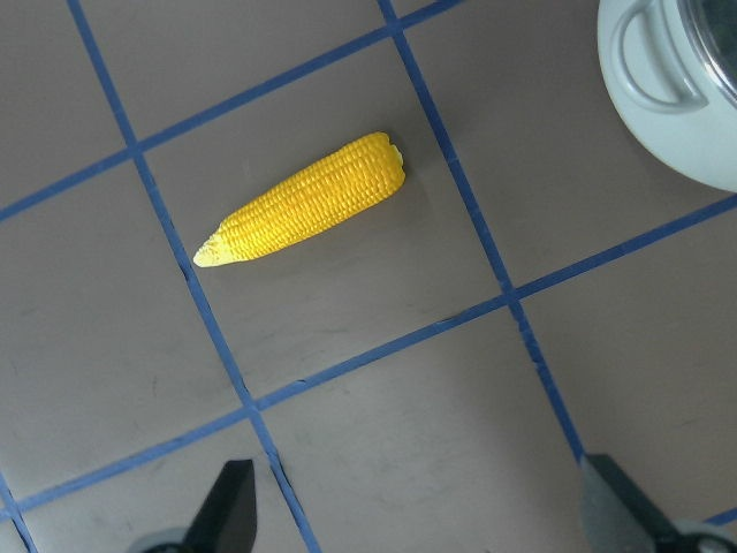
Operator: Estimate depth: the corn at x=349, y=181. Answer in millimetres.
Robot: about 396 millimetres
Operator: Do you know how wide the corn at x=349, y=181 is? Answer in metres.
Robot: about 0.046 metres
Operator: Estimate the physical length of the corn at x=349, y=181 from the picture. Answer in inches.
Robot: about 7.3 inches
